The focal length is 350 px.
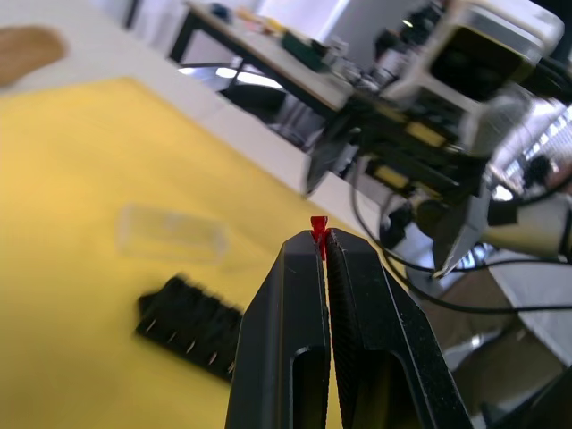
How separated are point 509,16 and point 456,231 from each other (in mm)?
102

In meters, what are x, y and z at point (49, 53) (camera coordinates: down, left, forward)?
(-0.217, 0.321, 0.473)

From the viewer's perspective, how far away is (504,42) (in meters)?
0.158

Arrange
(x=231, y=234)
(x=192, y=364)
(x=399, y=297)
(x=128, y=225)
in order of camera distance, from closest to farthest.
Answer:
1. (x=399, y=297)
2. (x=192, y=364)
3. (x=128, y=225)
4. (x=231, y=234)

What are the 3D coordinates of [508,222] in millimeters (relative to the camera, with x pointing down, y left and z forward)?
(12, -245, 381)

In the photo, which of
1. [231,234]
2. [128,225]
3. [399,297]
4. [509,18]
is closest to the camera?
[399,297]

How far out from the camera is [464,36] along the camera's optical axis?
0.168 m

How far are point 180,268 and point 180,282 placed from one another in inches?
1.94

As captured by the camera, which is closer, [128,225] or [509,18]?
[509,18]

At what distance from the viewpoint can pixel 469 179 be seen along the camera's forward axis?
0.185 metres

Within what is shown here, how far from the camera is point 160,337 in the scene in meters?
0.239

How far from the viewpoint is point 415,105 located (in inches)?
7.57

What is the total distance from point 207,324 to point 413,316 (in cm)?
21.0

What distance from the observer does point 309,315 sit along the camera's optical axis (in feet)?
0.201

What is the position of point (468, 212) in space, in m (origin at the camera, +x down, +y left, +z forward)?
(0.000, -0.090, 0.171)

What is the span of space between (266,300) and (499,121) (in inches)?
7.35

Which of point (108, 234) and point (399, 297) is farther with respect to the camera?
point (108, 234)

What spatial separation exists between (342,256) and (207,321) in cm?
19.7

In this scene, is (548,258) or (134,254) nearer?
(134,254)

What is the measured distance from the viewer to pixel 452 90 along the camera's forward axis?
0.628ft

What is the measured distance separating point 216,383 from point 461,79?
244 mm

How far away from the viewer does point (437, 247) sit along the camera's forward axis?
182mm

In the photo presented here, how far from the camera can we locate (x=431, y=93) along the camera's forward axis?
0.196 meters
